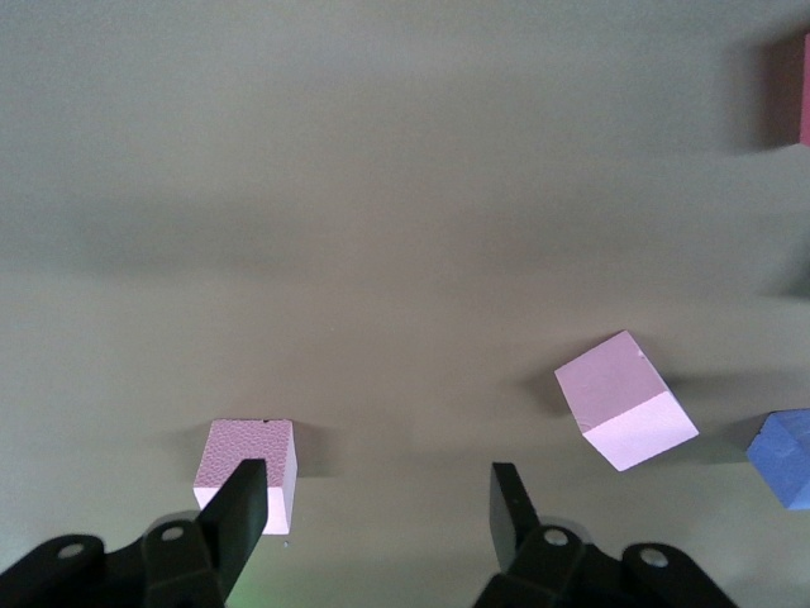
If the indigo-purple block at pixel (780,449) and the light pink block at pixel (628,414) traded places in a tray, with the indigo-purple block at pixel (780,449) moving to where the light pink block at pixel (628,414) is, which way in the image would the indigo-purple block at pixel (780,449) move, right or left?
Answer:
left
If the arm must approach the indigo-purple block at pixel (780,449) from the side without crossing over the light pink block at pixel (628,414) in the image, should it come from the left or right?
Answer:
right
